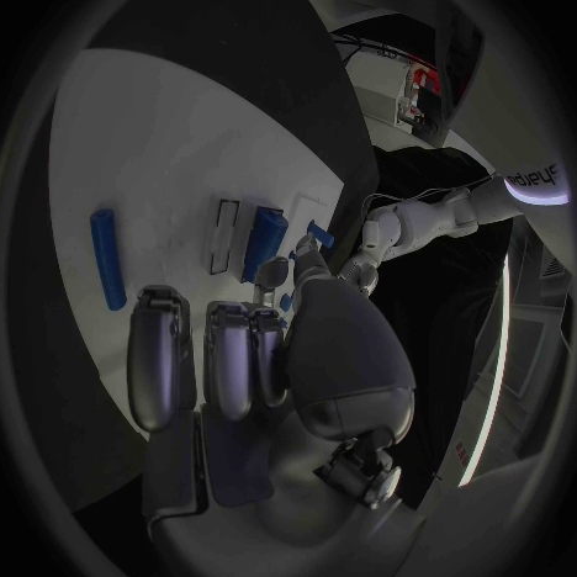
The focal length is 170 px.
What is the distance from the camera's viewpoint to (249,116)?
10.6 cm

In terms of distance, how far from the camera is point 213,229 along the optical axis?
13.0cm

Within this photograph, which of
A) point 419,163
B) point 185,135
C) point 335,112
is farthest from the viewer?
point 419,163

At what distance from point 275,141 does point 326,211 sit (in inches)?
7.20

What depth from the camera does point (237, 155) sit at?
0.384 feet

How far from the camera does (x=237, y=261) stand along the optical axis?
0.529ft

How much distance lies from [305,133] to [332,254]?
0.333 meters

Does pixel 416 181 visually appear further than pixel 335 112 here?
Yes

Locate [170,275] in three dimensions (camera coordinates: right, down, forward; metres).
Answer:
(-0.098, -0.008, 0.118)

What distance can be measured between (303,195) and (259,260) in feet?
0.382

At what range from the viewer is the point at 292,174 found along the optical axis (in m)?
0.182

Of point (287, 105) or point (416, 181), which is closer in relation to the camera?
point (287, 105)

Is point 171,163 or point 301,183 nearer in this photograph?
point 171,163

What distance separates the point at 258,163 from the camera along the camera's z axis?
13.7cm

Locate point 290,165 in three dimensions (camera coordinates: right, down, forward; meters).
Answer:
(0.003, -0.113, 0.172)

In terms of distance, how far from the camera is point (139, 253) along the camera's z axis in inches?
3.46

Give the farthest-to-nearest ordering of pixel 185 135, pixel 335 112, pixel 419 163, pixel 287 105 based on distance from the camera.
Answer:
pixel 419 163 → pixel 335 112 → pixel 287 105 → pixel 185 135

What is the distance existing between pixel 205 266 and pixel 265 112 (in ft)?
0.418

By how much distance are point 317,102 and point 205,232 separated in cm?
17.9

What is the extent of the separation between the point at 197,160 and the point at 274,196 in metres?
0.095

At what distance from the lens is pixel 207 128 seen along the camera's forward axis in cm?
8.7

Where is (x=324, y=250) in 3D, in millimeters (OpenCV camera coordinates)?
(90, -75, 404)

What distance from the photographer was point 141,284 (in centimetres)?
9.8
